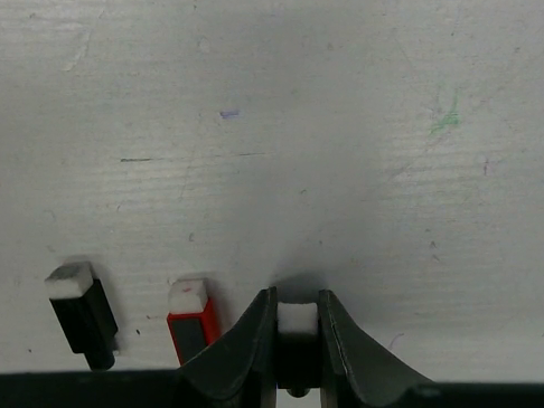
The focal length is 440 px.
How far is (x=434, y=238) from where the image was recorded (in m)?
0.136

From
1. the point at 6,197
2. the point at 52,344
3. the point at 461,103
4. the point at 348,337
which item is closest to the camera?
the point at 348,337

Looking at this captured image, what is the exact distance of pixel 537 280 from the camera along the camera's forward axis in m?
0.137

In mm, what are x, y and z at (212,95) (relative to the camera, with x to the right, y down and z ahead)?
(-17, -30, 127)

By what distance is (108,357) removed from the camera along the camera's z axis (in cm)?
15.8

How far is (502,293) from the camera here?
0.459 ft

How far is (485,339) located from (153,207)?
0.399 ft

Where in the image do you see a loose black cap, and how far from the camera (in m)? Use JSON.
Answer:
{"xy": [83, 310], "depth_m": 0.147}

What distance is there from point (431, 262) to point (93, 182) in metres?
0.110

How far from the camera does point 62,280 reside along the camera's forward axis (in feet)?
0.476

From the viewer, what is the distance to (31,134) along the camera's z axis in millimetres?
138

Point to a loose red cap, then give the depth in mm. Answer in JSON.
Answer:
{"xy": [190, 323], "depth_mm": 144}

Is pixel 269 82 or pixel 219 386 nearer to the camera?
pixel 219 386

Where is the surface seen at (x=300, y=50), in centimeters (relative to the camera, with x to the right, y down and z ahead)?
(0.8, -4.1, 12.0)

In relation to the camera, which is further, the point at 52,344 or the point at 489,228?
the point at 52,344

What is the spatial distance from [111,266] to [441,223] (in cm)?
11.0

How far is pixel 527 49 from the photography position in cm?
11.3

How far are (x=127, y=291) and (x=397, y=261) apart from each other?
0.093 metres

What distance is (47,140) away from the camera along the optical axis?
0.138 metres
